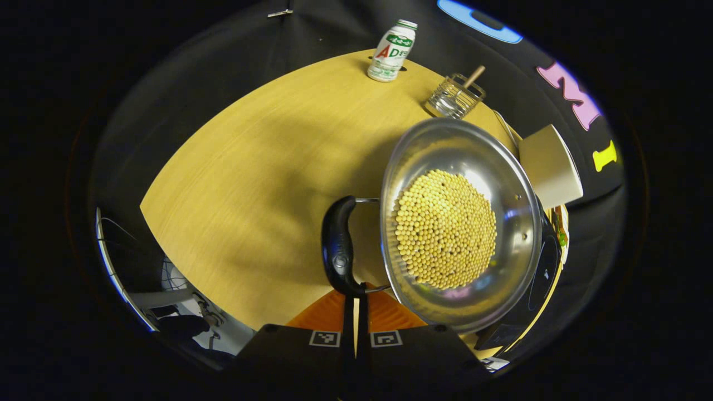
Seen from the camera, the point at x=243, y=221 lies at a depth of 160 mm.
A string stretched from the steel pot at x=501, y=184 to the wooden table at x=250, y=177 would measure 358 mm.
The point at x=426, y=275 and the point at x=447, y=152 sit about 188 mm from each other.
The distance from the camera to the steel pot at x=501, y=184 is 216 mm.
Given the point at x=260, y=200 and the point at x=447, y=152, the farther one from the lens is the point at x=447, y=152.
